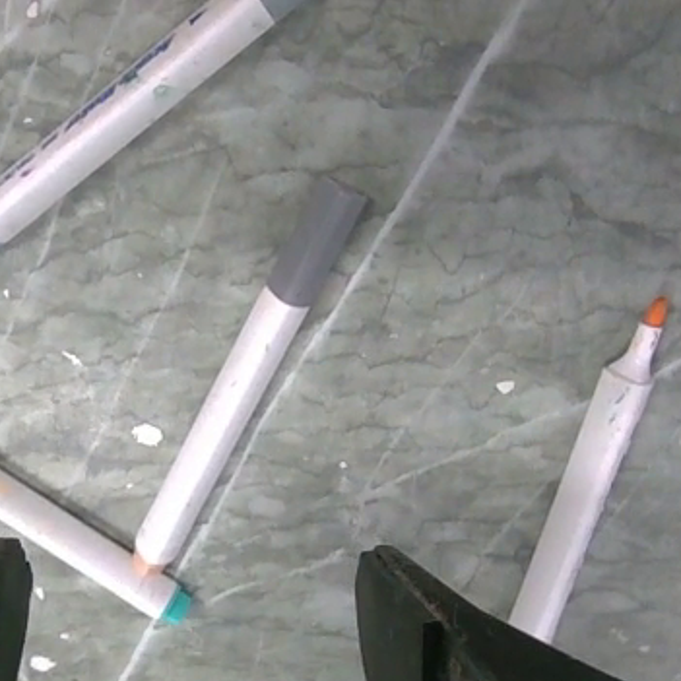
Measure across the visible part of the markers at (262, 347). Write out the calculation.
Physical size ≈ 11.9 cm
Edge pixels: (148, 567), (346, 186)
Size in the image = √((346 − 148)² + (567 − 186)²) = 429 px
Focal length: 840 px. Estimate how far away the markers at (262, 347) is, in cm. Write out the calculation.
Distance from the camera = focal length × physical size ÷ size in the image = 840 × 11.9 ÷ 429 = 23.3 cm
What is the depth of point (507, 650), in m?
0.092
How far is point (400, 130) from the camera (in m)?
0.198
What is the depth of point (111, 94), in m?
0.196
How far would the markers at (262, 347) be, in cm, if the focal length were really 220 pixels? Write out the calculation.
Distance from the camera = focal length × physical size ÷ size in the image = 220 × 11.9 ÷ 429 = 6.1 cm
